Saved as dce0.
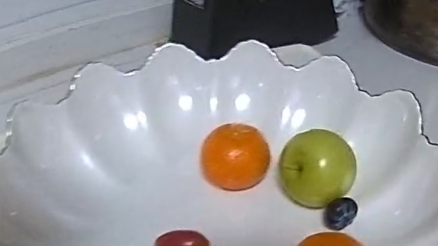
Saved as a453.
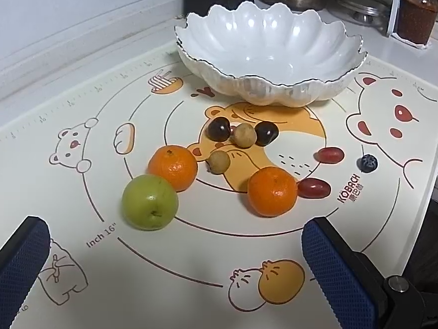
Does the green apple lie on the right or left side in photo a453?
left
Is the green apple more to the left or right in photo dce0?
right
